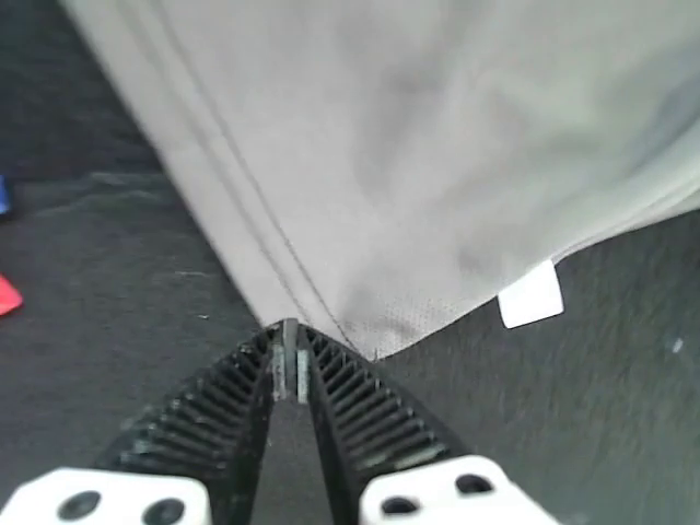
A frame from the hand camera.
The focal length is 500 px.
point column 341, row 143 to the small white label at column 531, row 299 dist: 3.3 inches.
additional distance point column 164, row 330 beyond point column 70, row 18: 1.5 inches.
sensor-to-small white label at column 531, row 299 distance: 6.7 inches.
